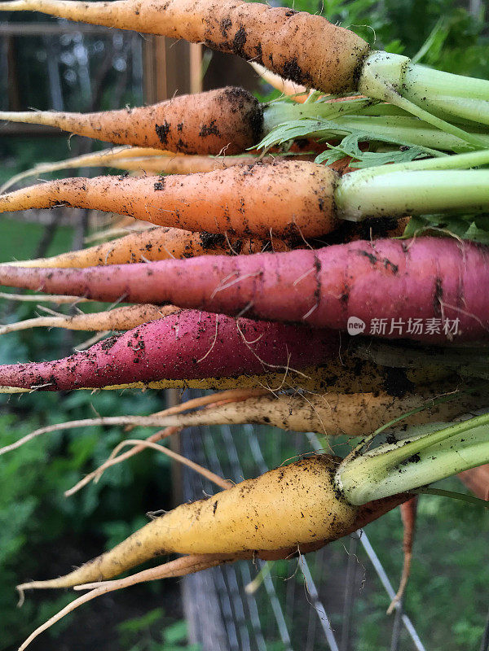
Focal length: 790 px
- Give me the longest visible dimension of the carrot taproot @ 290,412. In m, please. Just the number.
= 0.201
